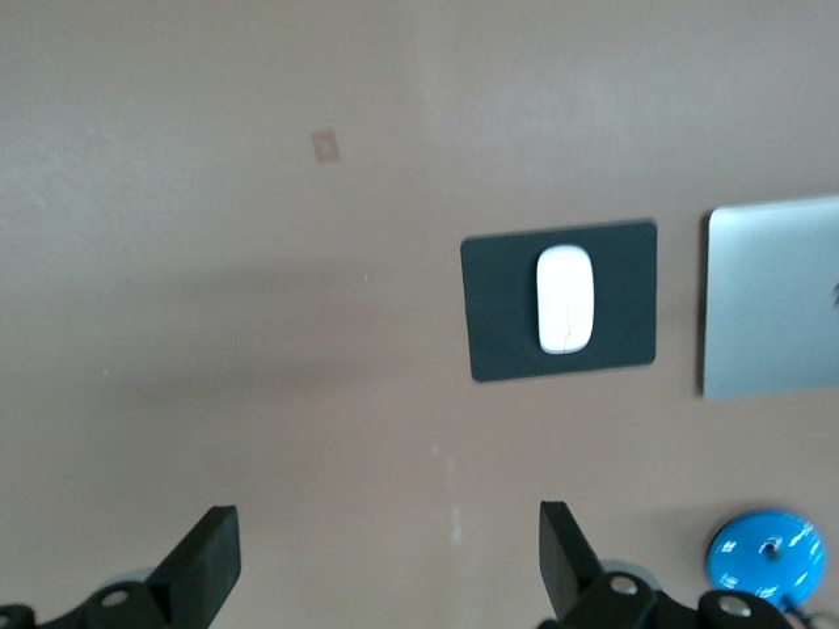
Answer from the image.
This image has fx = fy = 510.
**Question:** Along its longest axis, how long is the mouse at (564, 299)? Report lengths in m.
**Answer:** Estimated 0.117m.

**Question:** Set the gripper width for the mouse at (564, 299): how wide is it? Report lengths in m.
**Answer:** About 0.061m across.

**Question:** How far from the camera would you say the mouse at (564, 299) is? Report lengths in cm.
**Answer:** Approximately 53.3cm.

